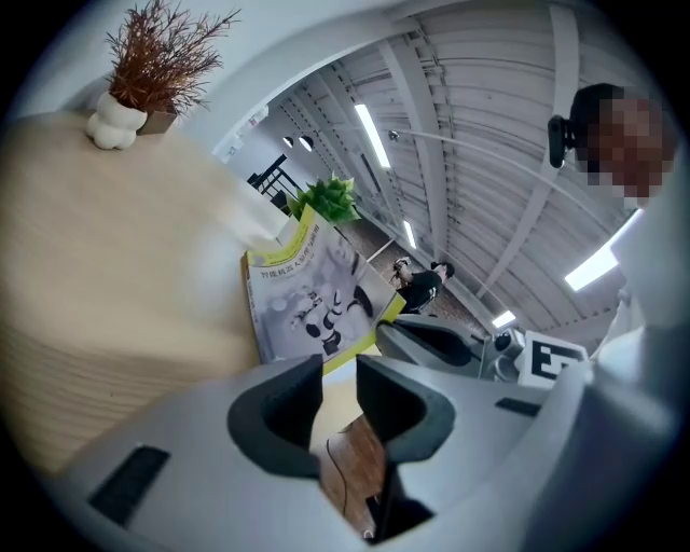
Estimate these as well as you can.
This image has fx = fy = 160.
The depth of pixel (254, 286) is 238mm.
Pixel (360, 309) sits 167mm from the camera.
Going straight from pixel (366, 287) to pixel (360, 309) covers 24mm.
Pixel (366, 287) and pixel (425, 134) differ in depth, and the closer of them is pixel (366, 287).
Pixel (337, 417) is at a depth of 190mm.
Comparing pixel (377, 334) with pixel (312, 238), the nearer to the camera is pixel (377, 334).
